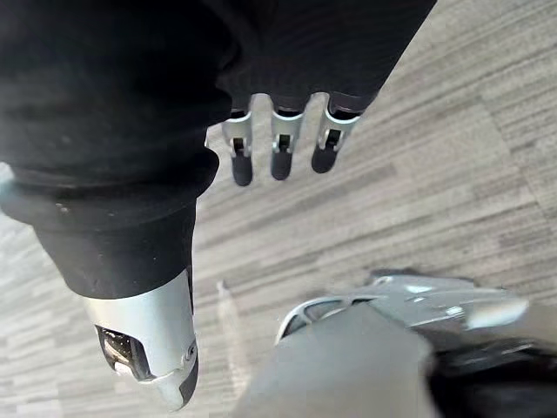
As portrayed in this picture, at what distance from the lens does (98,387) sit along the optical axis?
0.890m

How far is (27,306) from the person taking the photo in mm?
1128

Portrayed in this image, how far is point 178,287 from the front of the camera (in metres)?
0.067

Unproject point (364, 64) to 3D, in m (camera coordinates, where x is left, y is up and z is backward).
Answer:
(-0.027, 0.045, -0.077)

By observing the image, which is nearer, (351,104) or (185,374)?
(185,374)

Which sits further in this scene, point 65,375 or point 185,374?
point 65,375

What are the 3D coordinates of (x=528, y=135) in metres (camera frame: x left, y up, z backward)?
(-0.481, 0.156, -0.488)

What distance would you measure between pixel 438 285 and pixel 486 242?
118 millimetres

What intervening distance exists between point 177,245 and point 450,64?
0.714 metres

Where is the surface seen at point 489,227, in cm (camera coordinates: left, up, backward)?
(-41.3, -1.7, -50.0)

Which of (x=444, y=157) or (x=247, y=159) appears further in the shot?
(x=444, y=157)

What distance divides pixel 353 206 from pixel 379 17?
0.566 meters

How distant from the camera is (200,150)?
61 millimetres

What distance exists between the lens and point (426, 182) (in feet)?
1.805

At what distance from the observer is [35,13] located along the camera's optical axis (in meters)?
0.038

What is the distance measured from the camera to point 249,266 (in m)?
0.699

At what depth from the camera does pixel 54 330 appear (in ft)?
3.369

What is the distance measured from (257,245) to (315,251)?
15.8 centimetres

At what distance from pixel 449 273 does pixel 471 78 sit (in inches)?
15.69

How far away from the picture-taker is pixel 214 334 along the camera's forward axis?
0.723 m

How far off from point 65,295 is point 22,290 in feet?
1.123

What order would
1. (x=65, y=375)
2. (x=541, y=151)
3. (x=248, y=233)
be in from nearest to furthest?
(x=541, y=151) → (x=248, y=233) → (x=65, y=375)

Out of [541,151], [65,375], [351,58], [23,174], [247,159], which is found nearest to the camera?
[23,174]
